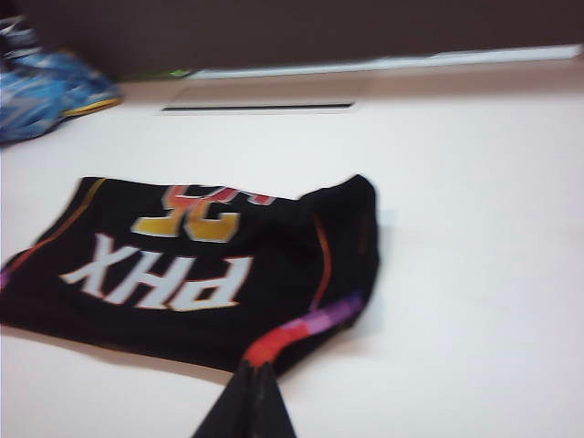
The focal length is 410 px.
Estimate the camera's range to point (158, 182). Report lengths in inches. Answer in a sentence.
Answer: The camera is separated from point (158, 182) by 22.8 in.
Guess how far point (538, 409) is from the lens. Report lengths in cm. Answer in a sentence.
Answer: Point (538, 409) is at a depth of 26.6 cm.
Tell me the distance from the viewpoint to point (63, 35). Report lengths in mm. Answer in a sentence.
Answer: The distance from the camera to point (63, 35) is 890 mm.
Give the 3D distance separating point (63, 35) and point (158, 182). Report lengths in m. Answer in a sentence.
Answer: The distance from point (63, 35) to point (158, 182) is 0.554 m.
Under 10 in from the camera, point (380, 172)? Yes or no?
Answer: No
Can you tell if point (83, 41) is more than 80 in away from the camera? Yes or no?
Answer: No
